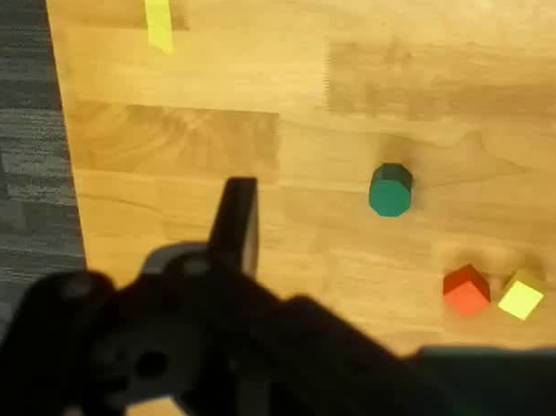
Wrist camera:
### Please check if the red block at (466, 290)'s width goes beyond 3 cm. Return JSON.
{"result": true}

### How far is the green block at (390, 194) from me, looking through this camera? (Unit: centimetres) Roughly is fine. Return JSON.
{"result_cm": 59}

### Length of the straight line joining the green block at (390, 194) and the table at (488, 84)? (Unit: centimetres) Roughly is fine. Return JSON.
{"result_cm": 13}

